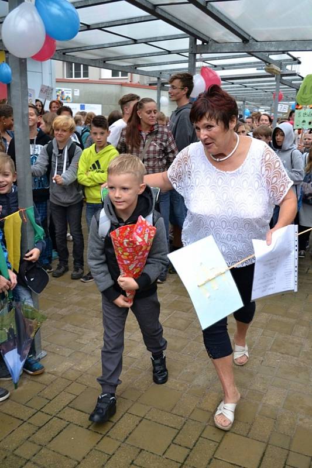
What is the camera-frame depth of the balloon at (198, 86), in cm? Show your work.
Opposite edges: (199, 73), (195, 98)
Actual size parallel to the image plane ≈ 39.8 cm
Size in pixels = √((199 - 195)² + (98 - 73)²) = 25 px
Focal length ≈ 440 px
Distance = focal length · actual size / size in pixels = 440 · 39.8 / 25 = 700.5 cm
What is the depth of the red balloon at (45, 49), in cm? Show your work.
Opposite edges: (53, 39), (38, 61)
Actual size parallel to the image plane ≈ 30.1 cm
Size in pixels = √((53 - 38)² + (61 - 39)²) = 27 px
Distance = focal length · actual size / size in pixels = 440 · 30.1 / 27 = 490.5 cm
